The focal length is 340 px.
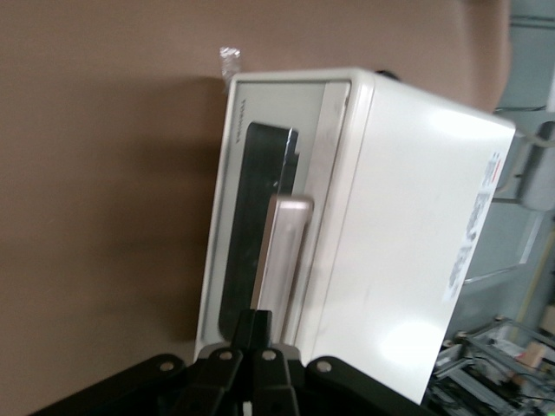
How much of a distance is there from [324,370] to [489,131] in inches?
10.32

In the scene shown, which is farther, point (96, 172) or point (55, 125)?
point (96, 172)

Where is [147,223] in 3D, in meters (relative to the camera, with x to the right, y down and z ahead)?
(-0.141, 0.015, 0.351)

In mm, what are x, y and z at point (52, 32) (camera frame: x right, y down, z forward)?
(-183, -141, 265)

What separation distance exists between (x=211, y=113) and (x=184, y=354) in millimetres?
300

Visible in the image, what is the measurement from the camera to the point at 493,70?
0.606 m

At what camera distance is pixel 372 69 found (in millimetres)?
465

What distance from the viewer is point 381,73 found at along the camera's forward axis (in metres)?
0.471

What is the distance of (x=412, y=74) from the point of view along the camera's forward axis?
1.672 ft

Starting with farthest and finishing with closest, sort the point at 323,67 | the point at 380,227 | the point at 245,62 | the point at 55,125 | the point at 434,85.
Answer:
the point at 434,85 > the point at 323,67 > the point at 245,62 > the point at 55,125 > the point at 380,227

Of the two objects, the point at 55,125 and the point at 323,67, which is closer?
the point at 55,125

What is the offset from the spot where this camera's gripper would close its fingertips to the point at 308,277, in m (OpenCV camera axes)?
(0.027, -0.008, 0.063)

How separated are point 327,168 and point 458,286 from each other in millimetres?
216

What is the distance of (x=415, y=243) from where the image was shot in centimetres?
26.3

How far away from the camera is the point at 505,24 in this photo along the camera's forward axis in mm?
576

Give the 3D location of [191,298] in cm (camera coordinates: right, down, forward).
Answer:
(-11.0, 11.0, 40.7)

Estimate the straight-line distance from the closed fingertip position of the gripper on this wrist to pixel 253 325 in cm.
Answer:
2.6

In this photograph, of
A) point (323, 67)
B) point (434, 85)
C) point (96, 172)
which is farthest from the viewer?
point (434, 85)

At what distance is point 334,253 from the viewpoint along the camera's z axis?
0.710ft

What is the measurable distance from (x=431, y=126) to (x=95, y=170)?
0.289 meters

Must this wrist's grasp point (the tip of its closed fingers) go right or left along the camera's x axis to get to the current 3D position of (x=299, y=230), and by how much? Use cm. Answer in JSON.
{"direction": "right", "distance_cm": 2.1}

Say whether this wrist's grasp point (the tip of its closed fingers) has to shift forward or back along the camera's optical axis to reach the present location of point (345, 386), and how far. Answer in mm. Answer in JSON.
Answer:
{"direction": "back", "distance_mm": 63}

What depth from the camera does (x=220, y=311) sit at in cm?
34.1

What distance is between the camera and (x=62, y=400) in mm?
86

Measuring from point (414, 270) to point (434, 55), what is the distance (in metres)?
0.408

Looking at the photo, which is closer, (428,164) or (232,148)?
(428,164)

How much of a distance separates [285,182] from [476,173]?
0.550 ft
